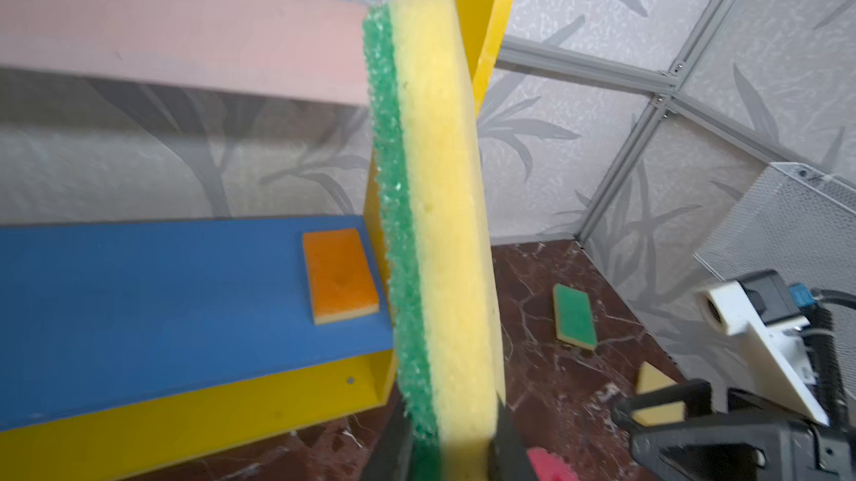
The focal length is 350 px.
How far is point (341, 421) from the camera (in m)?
0.436
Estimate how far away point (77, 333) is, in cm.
30.2
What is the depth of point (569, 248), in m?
0.847
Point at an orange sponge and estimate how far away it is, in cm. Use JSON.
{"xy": [339, 275], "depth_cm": 39.6}
